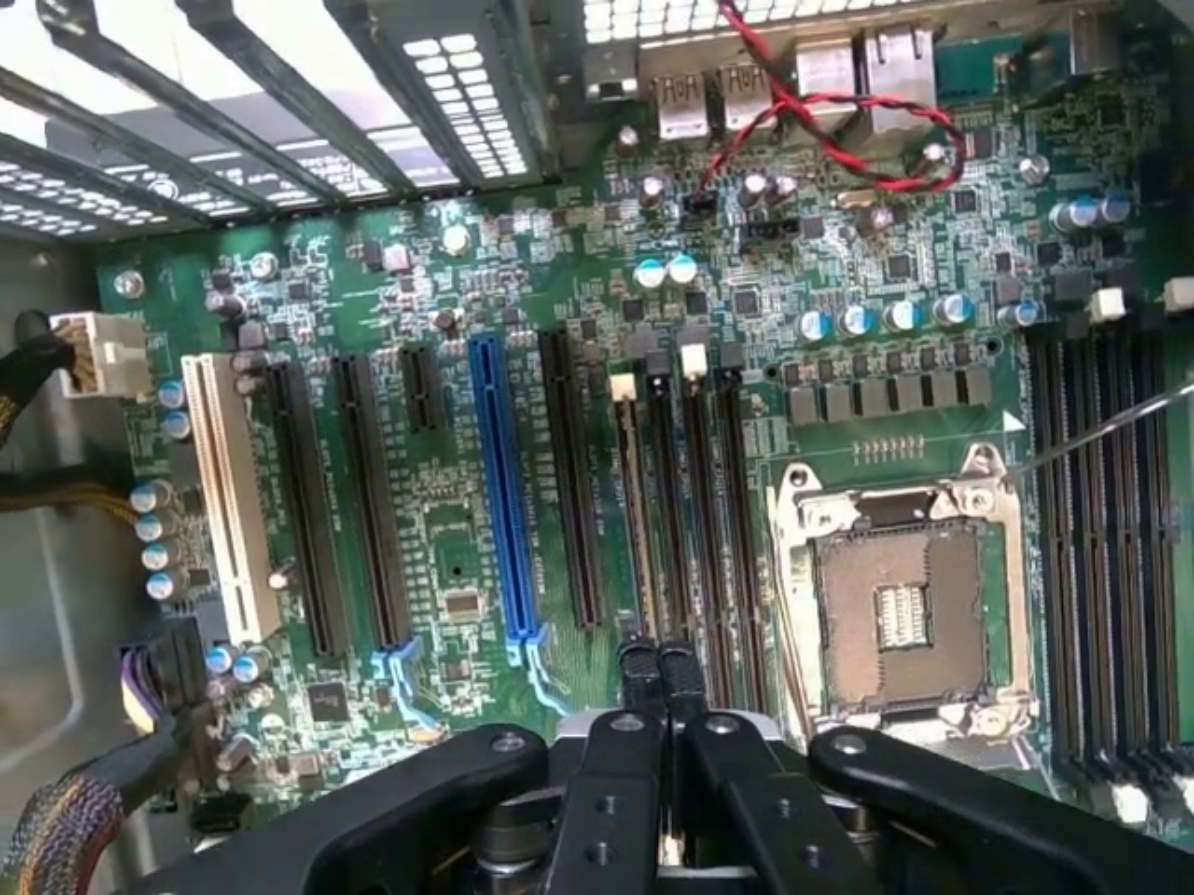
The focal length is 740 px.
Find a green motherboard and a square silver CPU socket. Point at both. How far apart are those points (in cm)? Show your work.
Green motherboard: at (446, 353), depth: about 22.2 cm
Square silver CPU socket: at (907, 608), depth: about 22.6 cm
Difference in the image plane: about 16.1 cm
Depth difference = 22.6 - 22.2 = 0.4 cm
Straight-line distance = sqrt(difference in the image plane^2 + depth difference^2) = sqrt(16.1^2 + 0.4^2) = 16.1 cm
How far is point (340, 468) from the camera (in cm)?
22.5
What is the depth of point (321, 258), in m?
0.219
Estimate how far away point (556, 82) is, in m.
0.193
